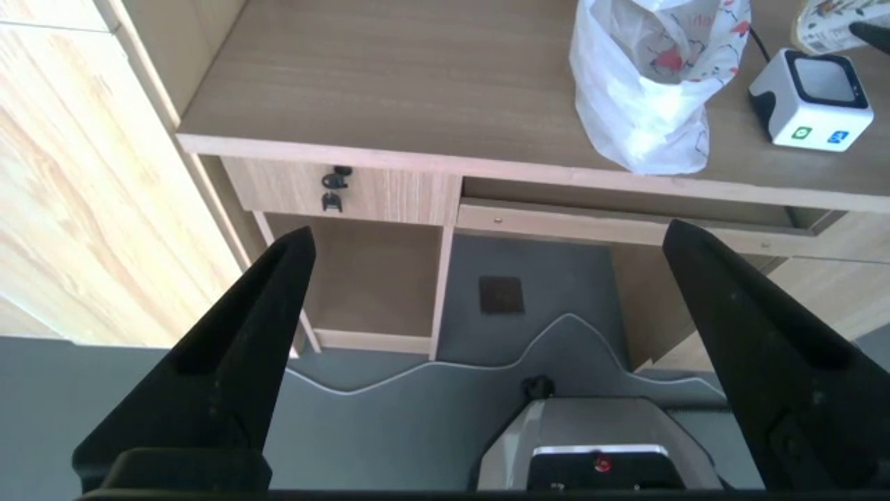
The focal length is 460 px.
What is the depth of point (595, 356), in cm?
115.3
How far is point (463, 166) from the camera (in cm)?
52.0
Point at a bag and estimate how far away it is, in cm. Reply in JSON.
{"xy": [657, 48], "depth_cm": 65.3}
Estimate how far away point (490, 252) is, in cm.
130.8
